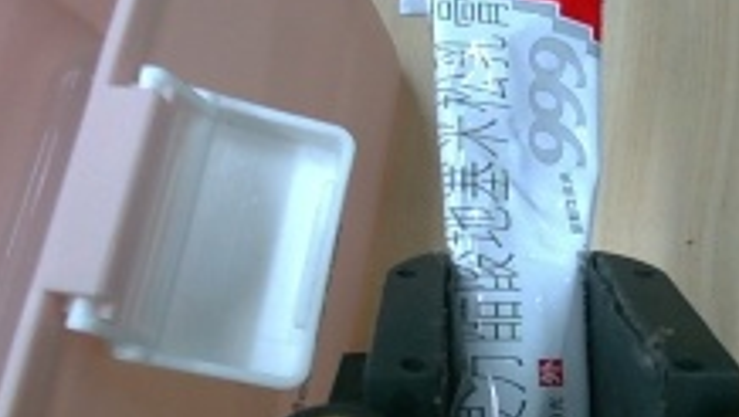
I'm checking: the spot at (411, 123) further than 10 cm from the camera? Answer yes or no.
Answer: Yes.
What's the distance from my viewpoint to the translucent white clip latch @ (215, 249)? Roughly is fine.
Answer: 12 cm.
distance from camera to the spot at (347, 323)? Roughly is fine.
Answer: 21 cm.
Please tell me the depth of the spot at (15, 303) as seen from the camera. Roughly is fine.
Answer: 27 cm.
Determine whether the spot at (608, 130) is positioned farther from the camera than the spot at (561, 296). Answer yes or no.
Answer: Yes.
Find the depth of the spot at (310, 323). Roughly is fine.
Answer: 12 cm.
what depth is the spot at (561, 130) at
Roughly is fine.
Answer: 9 cm.
